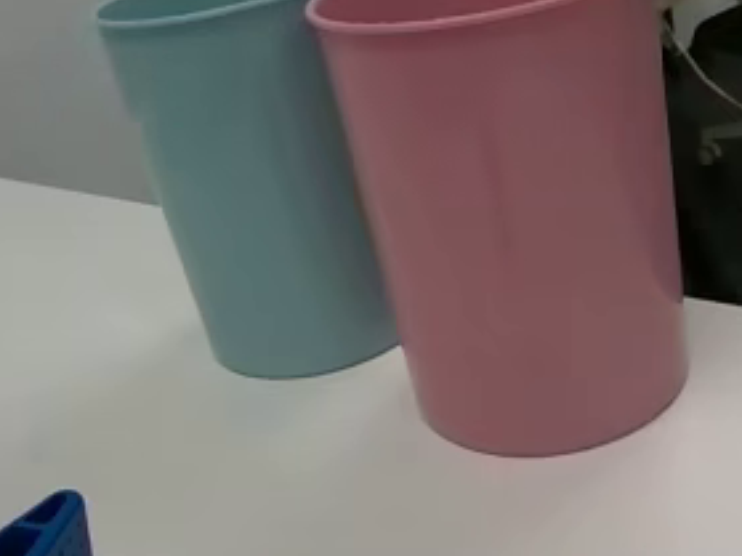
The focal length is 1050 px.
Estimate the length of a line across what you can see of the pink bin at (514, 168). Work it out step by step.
Actual size ≈ 14.2 cm
Edges: (368, 208), (670, 183)
Apparent size = √((670 − 368)² + (208 − 183)²) = 303 px
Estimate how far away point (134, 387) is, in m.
0.640
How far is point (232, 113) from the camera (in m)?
0.545
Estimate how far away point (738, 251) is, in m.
2.390
